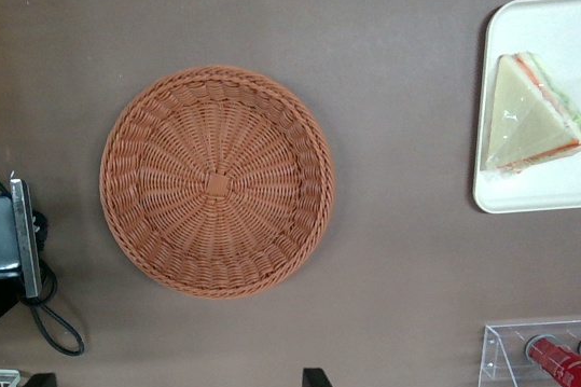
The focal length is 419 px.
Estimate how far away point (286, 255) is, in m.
0.567
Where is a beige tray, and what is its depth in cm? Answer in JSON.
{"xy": [538, 194], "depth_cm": 57.8}
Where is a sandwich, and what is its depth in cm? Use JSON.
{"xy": [531, 112], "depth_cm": 52.6}
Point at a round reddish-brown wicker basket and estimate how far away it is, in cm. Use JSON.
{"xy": [216, 182], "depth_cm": 56.5}
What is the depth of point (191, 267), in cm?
58.6
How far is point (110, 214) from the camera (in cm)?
53.9
